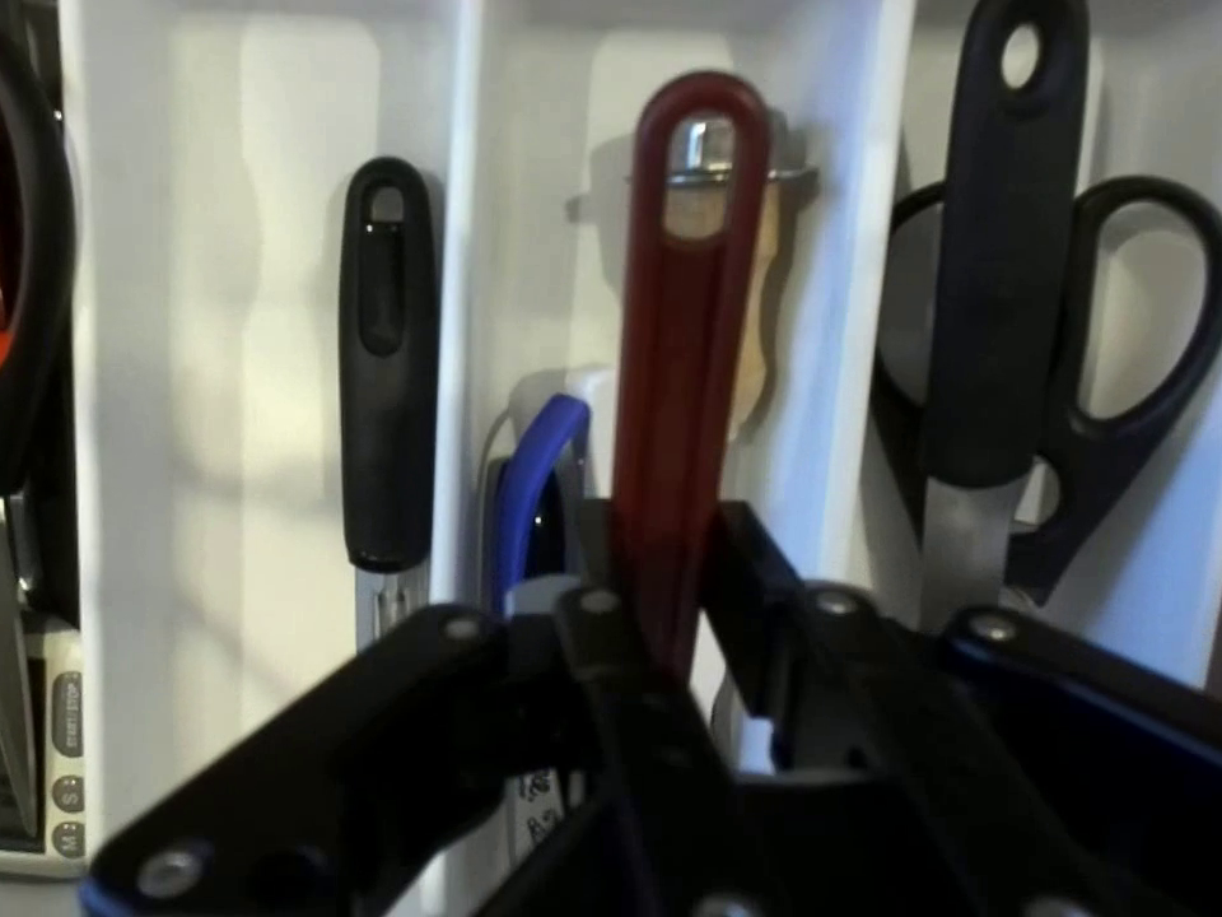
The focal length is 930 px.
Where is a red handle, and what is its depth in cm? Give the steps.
Position in the image: (676, 408)
Opposite edges: (620, 366), (736, 375)
Size in pixels = sqrt((736 - 620)**2 + (375 - 366)**2) = 116 px
Actual size ~ 1.8 cm
Depth = focal length * actual size / size in pixels = 930 * 1.8 / 116 = 14.4 cm
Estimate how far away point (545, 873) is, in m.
0.084
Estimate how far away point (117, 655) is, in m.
0.253
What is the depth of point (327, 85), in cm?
25.5
